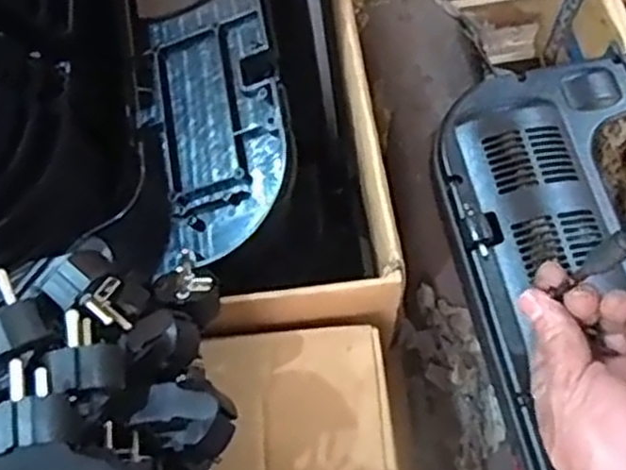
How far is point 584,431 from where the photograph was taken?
387mm

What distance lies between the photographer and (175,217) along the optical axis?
0.51 metres

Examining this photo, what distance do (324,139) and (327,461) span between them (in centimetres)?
24.2

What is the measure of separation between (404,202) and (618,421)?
0.27 meters

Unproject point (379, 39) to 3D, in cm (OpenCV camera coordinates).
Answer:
(6.0, -17.5, 65.2)

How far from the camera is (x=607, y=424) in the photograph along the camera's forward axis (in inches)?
15.05

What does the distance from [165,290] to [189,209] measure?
0.264 ft

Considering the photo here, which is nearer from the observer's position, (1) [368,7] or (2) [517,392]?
(2) [517,392]

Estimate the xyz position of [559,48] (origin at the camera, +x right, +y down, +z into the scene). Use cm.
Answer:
(26.9, -20.4, 79.3)

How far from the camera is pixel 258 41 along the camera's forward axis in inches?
20.19

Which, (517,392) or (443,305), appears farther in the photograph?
(443,305)

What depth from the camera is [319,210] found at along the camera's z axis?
0.55 meters

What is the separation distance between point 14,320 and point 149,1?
0.33 meters

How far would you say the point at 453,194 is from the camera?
546 millimetres

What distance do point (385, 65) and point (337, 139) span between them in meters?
0.10

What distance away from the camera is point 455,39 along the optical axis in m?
0.66

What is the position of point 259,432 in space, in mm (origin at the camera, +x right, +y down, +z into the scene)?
(-33, 123, 479)

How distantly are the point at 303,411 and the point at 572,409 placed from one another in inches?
6.51

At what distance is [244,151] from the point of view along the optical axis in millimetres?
500

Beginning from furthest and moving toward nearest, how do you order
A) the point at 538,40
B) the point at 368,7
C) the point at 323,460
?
1. the point at 538,40
2. the point at 368,7
3. the point at 323,460

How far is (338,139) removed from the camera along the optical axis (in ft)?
1.93

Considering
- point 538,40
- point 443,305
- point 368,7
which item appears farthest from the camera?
point 538,40
